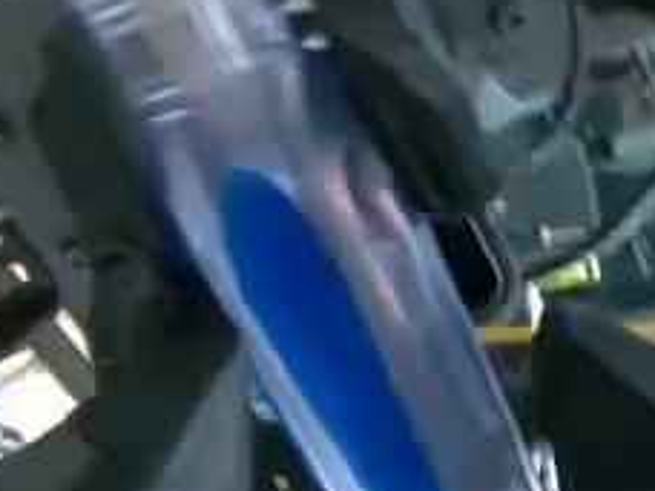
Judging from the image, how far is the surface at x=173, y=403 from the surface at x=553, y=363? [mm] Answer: About 43 millimeters.
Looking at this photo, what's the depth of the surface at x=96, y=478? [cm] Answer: About 6.6 centimeters.
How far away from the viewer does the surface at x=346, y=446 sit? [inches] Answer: About 4.4 inches.
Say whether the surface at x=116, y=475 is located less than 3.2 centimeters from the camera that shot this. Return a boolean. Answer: False
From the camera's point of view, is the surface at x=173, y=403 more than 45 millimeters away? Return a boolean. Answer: True
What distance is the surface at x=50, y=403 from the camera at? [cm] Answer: About 70.3 centimeters.
